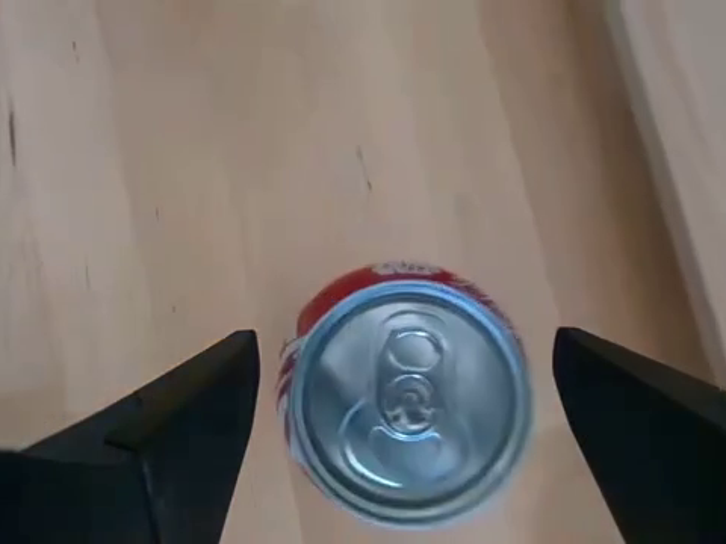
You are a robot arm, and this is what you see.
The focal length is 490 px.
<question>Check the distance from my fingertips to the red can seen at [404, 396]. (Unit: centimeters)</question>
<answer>About 1.1 cm.</answer>
